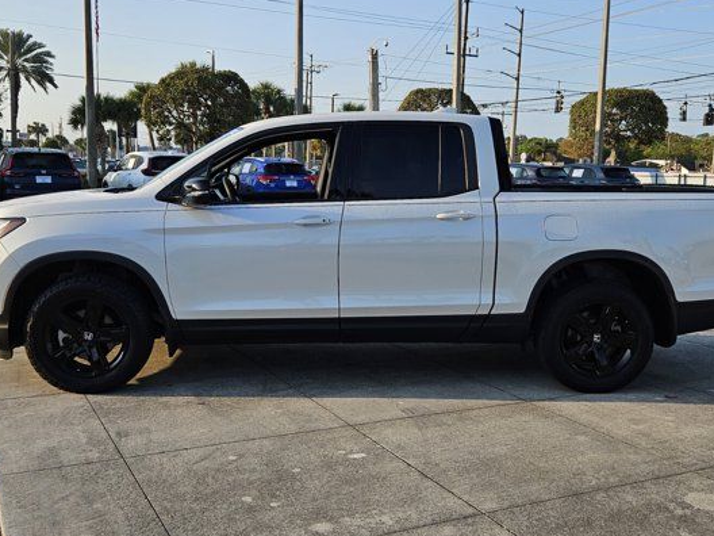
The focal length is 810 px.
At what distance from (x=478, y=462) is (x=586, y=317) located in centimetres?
179

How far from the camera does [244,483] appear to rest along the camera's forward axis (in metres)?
3.96

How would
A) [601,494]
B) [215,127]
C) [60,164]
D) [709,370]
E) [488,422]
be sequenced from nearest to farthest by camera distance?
[601,494] < [488,422] < [709,370] < [60,164] < [215,127]

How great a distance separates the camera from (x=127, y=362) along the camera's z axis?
17.6 feet

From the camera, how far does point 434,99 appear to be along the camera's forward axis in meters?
59.4

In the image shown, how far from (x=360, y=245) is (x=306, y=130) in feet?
2.92

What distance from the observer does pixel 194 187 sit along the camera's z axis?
5.18 meters

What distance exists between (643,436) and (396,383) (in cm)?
176

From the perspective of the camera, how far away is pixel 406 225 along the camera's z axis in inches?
208

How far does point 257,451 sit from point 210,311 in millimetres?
1222

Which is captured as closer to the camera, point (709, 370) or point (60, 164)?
point (709, 370)

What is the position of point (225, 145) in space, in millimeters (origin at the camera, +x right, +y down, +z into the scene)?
(-882, -819, 5413)

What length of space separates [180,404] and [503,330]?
2.21 meters

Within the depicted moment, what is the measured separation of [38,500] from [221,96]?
42783mm

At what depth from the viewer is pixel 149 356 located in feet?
19.5

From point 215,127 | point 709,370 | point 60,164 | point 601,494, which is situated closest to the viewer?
point 601,494

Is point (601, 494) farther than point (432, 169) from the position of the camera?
No

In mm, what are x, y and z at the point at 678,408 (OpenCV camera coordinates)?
(2117, 923, 5259)

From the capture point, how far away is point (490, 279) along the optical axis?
538 cm

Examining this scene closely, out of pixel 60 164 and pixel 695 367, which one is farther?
pixel 60 164

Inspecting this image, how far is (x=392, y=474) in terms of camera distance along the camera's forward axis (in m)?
4.08

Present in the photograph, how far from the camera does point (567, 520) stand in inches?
140

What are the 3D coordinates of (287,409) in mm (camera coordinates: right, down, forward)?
(-442, 898, 5120)
